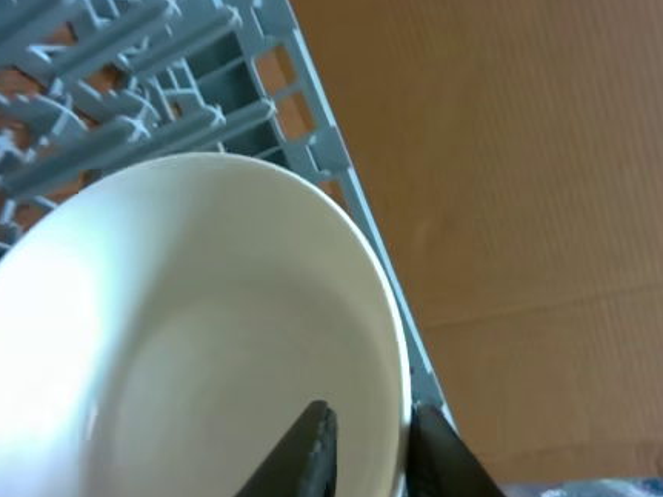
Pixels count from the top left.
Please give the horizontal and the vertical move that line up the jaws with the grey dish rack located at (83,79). Left by 5.8 in; up by 1.7 in
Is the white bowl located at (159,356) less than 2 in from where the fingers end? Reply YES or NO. NO
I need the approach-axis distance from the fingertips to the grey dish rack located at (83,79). 7.6 in
